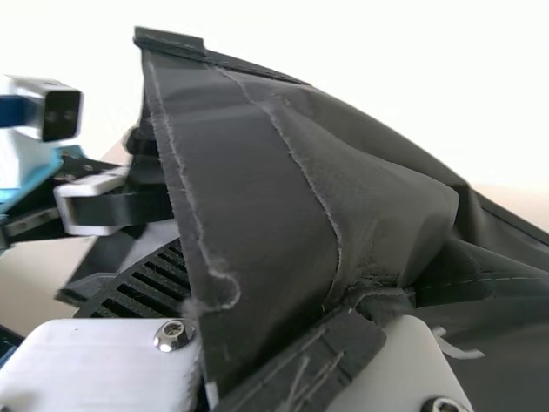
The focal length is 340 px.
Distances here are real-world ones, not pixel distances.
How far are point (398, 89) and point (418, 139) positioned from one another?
0.356 feet

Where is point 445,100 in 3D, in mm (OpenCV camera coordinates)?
(266, -164, 526)

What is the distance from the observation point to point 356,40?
534 mm

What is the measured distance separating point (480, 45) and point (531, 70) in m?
0.069

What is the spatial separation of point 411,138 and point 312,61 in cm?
22.7

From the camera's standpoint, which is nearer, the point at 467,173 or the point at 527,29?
the point at 527,29

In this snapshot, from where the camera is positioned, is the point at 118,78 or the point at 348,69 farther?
the point at 118,78

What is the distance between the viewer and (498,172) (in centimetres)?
57.7

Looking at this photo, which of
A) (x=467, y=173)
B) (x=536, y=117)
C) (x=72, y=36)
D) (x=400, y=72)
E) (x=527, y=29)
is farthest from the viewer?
(x=72, y=36)

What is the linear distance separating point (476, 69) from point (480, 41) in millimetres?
40

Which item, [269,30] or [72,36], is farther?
[72,36]

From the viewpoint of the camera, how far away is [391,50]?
0.513 metres

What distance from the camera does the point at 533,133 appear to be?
48.9 cm

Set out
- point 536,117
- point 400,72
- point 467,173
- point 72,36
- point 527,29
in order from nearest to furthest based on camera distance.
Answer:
point 527,29, point 536,117, point 400,72, point 467,173, point 72,36

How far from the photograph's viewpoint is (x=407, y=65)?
1.699ft

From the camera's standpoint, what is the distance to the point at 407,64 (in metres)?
0.517

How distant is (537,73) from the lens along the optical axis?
1.402ft

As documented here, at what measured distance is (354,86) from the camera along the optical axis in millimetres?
607

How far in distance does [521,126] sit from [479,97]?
75 mm

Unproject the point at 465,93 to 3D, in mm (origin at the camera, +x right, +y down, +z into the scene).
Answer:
(282, -166, 501)

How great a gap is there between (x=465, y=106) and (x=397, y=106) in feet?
0.357

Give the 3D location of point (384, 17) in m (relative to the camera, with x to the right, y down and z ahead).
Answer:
(0.157, -0.268, 0.482)

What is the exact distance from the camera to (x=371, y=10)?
0.486 meters
